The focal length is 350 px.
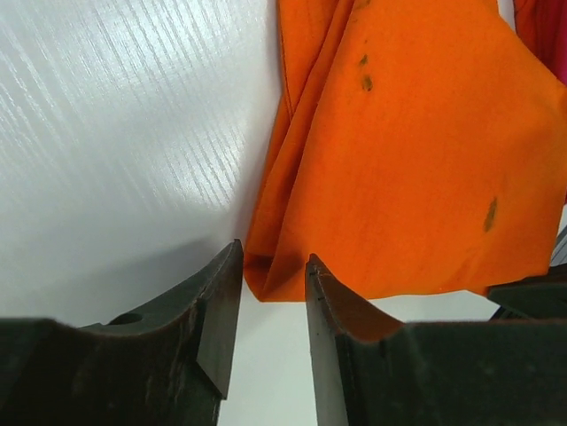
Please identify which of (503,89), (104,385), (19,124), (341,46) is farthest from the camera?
(503,89)

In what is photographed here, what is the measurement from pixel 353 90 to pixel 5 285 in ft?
0.48

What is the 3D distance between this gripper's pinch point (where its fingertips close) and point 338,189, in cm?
4.3

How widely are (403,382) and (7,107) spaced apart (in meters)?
0.13

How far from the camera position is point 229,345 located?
0.454ft

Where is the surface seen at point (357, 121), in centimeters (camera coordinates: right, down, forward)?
(3.1, -4.1, 14.9)

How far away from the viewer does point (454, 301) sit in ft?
1.07

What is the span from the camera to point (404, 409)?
0.04 meters

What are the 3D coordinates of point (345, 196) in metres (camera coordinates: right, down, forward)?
(0.027, -0.009, 0.156)

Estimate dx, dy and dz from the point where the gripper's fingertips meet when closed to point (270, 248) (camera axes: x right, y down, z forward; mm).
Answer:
(-1, -4, 8)

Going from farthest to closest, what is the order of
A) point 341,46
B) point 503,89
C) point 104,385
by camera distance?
1. point 503,89
2. point 341,46
3. point 104,385

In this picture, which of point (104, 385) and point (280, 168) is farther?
point (280, 168)

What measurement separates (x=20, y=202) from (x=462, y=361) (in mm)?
129

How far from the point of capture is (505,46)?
0.585ft

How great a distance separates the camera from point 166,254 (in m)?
0.14

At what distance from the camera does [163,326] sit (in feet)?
0.23

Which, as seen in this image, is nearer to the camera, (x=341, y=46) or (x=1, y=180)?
(x=1, y=180)

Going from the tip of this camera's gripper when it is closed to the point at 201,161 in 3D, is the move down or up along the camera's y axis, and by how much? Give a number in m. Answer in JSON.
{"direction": "up", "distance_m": 0.042}

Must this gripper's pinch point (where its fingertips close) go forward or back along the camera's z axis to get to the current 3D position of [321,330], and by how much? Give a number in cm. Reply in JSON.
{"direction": "back", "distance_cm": 6.1}

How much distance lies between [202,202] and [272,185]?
0.103 ft

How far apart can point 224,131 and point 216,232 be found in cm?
4.4

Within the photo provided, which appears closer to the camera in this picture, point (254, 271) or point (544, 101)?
point (254, 271)

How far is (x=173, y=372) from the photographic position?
0.07 meters

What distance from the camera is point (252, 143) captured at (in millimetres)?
154

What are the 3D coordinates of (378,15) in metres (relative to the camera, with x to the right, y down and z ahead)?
(0.039, -0.084, 0.143)

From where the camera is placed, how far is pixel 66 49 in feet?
0.35

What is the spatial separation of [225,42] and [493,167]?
0.16 metres
